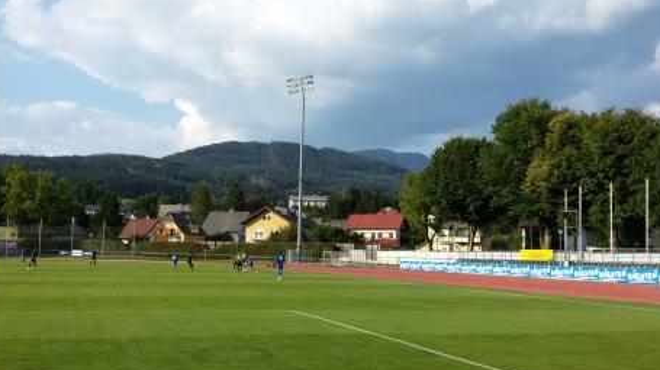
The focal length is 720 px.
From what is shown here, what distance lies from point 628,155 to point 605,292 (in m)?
36.4

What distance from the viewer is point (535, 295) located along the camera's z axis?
35.7 meters

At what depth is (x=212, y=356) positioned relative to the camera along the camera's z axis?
1300 cm

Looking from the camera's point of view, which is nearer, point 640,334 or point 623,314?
point 640,334

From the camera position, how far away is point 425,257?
243ft

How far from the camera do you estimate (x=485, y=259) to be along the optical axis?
224ft

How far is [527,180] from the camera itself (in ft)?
249

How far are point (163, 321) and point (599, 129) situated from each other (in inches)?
2470

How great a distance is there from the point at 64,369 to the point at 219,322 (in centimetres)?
761

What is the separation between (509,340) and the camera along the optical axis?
55.2ft

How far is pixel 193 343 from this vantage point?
14657 mm

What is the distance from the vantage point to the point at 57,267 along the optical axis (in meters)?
60.6

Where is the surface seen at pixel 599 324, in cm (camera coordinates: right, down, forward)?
(781, 404, 2115)

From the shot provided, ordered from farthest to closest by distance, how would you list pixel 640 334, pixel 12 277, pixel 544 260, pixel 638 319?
1. pixel 544 260
2. pixel 12 277
3. pixel 638 319
4. pixel 640 334

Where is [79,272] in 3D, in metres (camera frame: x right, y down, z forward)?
(-18.59, 6.45, 52.52)

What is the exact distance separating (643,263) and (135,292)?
38.3 metres

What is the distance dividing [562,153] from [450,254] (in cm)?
1569

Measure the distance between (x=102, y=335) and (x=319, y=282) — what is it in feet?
99.2

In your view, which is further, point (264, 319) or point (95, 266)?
point (95, 266)

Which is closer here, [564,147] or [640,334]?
[640,334]

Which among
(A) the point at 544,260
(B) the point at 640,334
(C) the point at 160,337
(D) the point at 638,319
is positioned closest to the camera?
(C) the point at 160,337

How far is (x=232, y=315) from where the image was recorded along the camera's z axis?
2087 centimetres

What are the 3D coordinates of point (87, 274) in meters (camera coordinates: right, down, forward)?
(-16.37, 6.08, 47.96)
